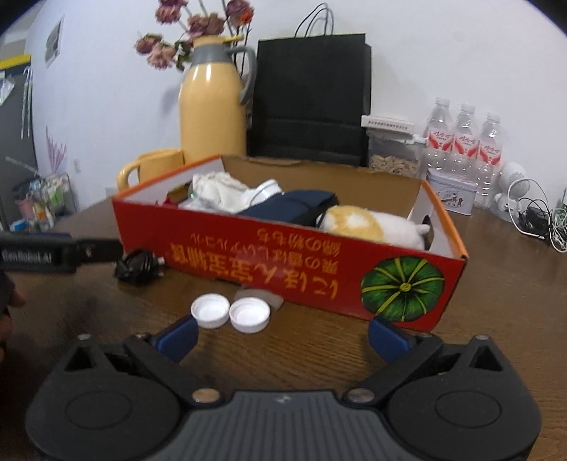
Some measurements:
Operator: What's the distance from my viewpoint to the surface at (358, 339) (inches)? A rough figure will do. Digits only.
Robot: 7
Operator: Find the depth of the surface at (189, 156). Measure in inches. A rough figure will do. Digits only.
Robot: 19
Operator: Need depth of the surface at (163, 53) from the camera. Measure in inches. A rough figure will do. Digits only.
Robot: 17
Operator: how far away is the surface at (231, 90) from the surface at (163, 53)
Measure in inches. A rough figure will do. Digits only.
Robot: 9
Operator: The surface at (211, 164) — depth (inches)? A rough figure will do. Digits only.
Robot: 16
Operator: What is the distance between the camera and the surface at (404, 286) (inches)? A rough figure will do. Digits only.
Robot: 7
Operator: depth of the surface at (202, 36)
Measure in inches. A rough figure will do. Digits only.
Robot: 16
